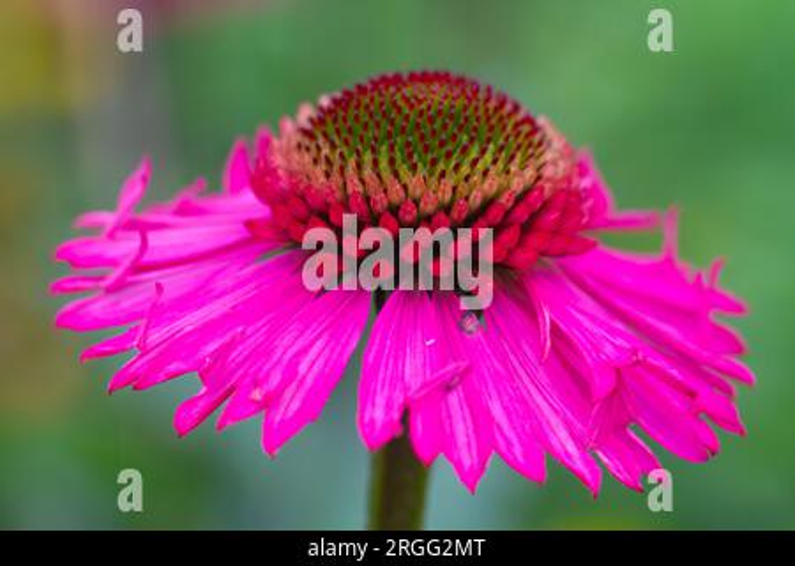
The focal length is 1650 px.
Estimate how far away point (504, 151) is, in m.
0.20
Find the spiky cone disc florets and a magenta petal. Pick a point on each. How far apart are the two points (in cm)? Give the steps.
Spiky cone disc florets: at (430, 165), depth ≈ 19.2 cm
Magenta petal: at (315, 363), depth ≈ 17.9 cm
Gap in the image plane ≈ 2.6 cm
Depth gap = 19.2 − 17.9 = 1.3 cm
Distance = √(gap in the image plane² + depth gap²) = √(2.6² + 1.3²) = 2.9 cm
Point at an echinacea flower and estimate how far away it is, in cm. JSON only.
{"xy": [419, 349], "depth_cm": 17.9}
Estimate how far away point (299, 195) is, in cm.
19.7
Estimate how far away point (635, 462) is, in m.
0.18
